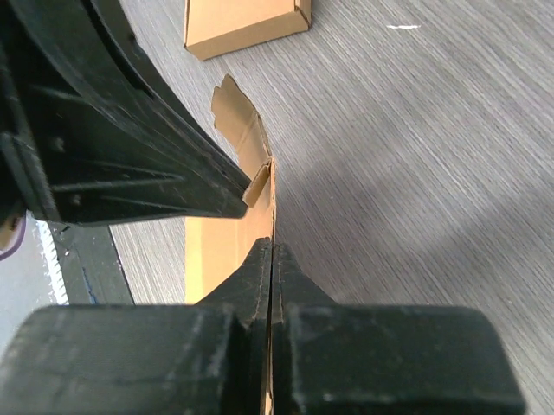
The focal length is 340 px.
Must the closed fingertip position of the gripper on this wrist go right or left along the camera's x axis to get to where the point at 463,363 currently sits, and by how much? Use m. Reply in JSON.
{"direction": "right", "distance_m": 0.020}

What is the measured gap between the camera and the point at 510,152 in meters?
0.22

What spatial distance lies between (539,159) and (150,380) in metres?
0.26

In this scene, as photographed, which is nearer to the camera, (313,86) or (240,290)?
(240,290)

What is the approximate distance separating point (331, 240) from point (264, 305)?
0.659 ft

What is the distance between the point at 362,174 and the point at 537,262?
5.04 inches

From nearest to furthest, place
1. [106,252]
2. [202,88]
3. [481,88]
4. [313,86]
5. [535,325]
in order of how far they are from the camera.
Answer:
[535,325]
[481,88]
[313,86]
[202,88]
[106,252]

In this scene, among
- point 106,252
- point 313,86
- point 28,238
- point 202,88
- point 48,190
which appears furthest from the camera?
point 28,238

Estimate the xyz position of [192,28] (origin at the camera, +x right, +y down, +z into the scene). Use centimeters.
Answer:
(-8.6, -17.8, 33.6)

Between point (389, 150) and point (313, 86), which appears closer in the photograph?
point (389, 150)

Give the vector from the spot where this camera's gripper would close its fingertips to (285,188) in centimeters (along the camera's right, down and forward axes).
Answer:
(0.9, -3.4, 15.1)

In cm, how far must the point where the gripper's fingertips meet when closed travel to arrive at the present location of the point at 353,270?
13.4

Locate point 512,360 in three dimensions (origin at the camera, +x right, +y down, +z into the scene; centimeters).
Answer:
(14.7, 9.6, 21.0)

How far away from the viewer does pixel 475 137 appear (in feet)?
0.77

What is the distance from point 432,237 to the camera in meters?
0.24

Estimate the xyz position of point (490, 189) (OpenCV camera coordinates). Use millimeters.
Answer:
(142, -12, 226)

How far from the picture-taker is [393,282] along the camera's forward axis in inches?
9.79

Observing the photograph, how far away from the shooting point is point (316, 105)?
0.29 metres

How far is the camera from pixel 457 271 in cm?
23.0

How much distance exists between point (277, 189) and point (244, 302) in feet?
0.74

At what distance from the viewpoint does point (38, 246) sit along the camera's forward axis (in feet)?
1.55

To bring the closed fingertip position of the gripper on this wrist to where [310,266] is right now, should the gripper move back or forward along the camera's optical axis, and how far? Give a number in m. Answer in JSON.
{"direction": "forward", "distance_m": 0.132}

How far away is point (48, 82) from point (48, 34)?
0.076ft

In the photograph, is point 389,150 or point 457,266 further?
point 389,150

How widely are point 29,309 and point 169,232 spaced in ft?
0.92

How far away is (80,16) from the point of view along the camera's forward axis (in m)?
0.09

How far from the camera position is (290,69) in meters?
0.31
